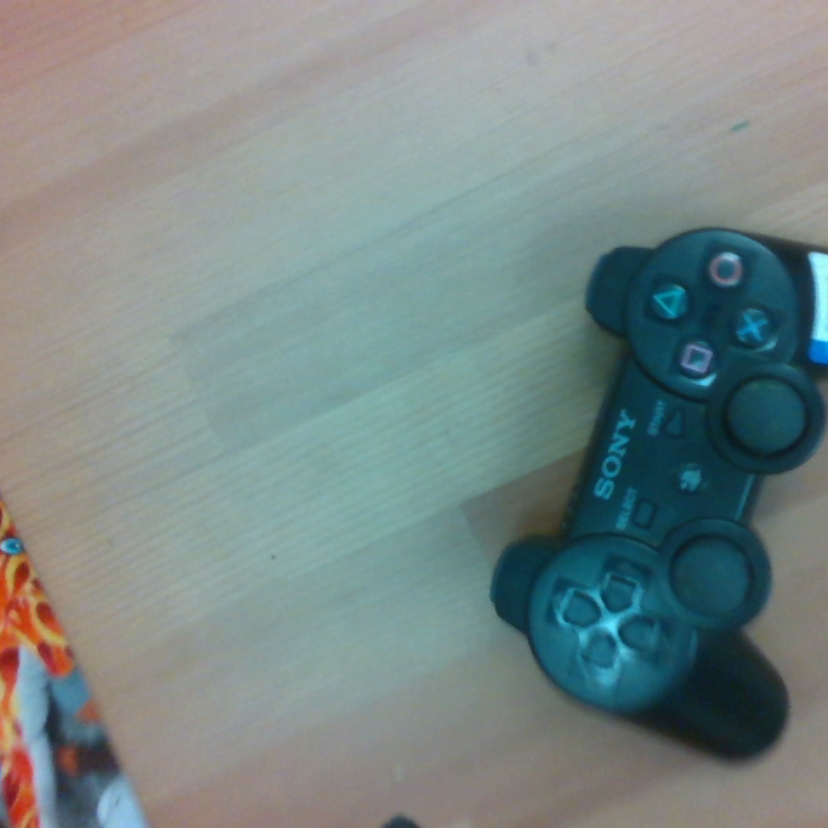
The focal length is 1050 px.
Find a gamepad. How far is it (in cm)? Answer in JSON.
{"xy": [633, 602], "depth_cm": 28.2}
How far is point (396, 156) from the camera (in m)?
0.326
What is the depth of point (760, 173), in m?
0.320
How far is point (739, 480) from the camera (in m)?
0.282
